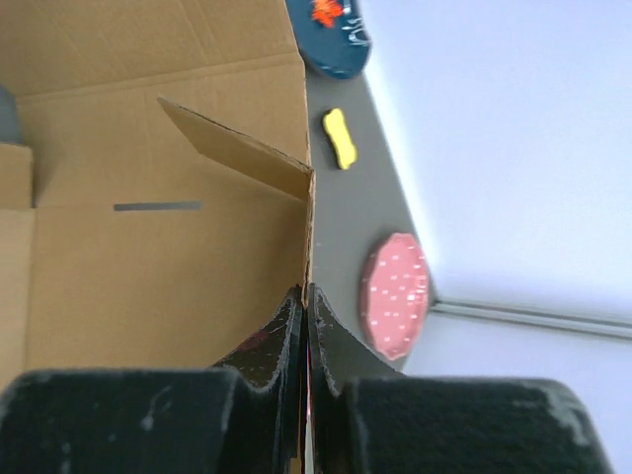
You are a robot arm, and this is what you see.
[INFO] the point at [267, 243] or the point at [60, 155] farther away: the point at [60, 155]
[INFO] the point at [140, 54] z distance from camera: 18.6 cm
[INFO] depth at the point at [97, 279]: 22.2 cm
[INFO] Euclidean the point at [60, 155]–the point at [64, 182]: 1.6 cm
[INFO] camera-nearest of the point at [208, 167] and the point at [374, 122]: the point at [208, 167]
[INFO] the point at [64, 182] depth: 22.7 cm
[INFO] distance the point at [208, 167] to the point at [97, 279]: 9.6 cm
